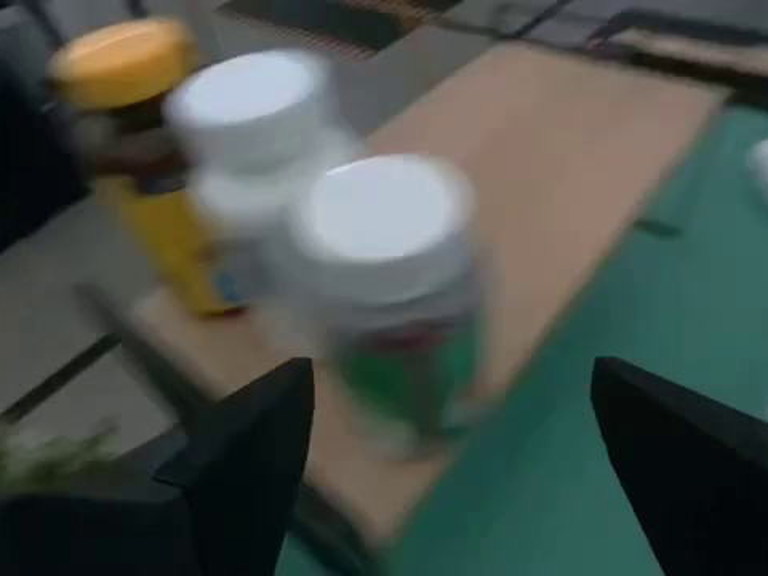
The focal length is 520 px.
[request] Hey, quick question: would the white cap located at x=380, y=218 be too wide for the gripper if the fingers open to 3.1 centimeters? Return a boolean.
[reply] True
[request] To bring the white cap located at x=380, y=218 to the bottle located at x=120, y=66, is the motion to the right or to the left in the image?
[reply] Left
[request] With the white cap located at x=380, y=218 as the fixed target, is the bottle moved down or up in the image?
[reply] Down
